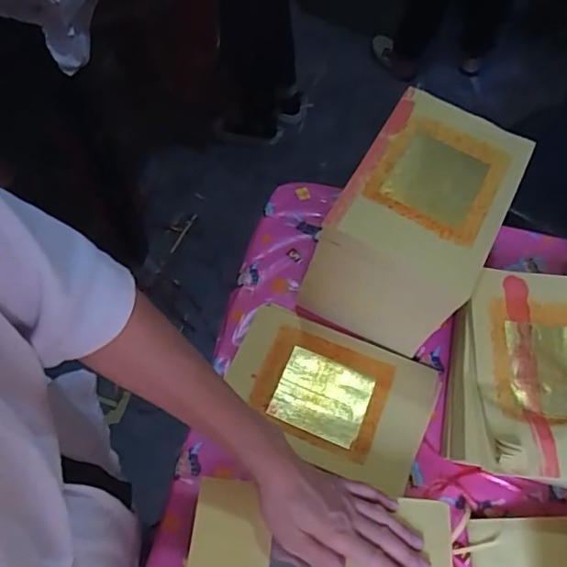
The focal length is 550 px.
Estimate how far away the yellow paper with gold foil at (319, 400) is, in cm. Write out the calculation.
Opposite edges: (231, 362), (423, 438)
Actual span ≈ 24.1 cm
Apparent span = √((423 - 231)² + (438 - 362)²) = 206 px
Depth = focal length × actual span / apparent span = 550 × 24.1 / 206 = 64.3 cm
